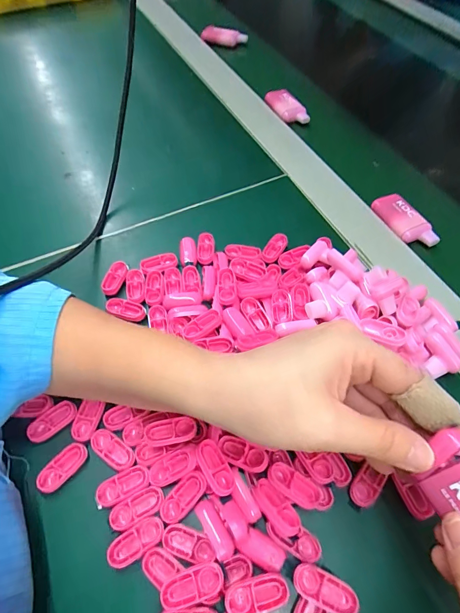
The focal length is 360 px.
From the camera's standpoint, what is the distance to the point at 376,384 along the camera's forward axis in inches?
7.00

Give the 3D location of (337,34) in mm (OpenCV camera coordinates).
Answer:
(260, -658, 865)

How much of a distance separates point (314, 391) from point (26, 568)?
0.177m

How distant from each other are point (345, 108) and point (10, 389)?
106.2 centimetres

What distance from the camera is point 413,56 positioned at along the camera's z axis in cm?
85.5

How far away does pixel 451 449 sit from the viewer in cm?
16.5

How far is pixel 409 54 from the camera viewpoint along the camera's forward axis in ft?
2.797

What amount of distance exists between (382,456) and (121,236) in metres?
0.301

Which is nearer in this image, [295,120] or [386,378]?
[386,378]

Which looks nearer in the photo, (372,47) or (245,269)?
(245,269)

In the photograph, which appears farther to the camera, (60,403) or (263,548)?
(60,403)

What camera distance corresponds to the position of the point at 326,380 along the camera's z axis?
0.550ft

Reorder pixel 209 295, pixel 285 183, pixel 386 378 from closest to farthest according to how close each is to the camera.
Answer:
1. pixel 386 378
2. pixel 209 295
3. pixel 285 183

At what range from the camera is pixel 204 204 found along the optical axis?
386mm

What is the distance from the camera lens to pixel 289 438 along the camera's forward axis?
0.538ft

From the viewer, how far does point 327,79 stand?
0.946 m

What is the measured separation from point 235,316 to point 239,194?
0.173 m

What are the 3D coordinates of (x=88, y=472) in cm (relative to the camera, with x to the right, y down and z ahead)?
(-9.6, 11.3, 24.3)

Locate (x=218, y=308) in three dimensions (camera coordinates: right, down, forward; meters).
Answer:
(-0.009, 0.001, 0.285)

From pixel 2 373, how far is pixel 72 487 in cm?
9.2

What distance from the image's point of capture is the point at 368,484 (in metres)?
0.231

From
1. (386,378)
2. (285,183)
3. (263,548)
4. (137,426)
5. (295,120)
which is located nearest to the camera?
(386,378)

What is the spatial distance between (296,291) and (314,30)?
0.959 meters
